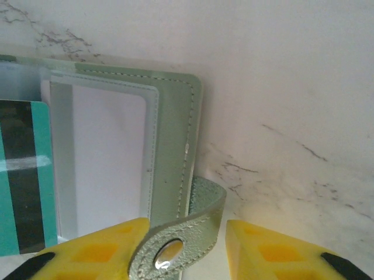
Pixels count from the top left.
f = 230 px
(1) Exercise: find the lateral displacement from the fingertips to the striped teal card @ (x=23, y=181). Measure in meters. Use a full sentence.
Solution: To line the gripper up with the striped teal card @ (x=23, y=181), it needs to move 0.081 m left.
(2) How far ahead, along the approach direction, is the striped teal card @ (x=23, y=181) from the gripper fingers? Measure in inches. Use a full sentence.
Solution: The approach-axis offset between the TCP and the striped teal card @ (x=23, y=181) is 0.9 in.
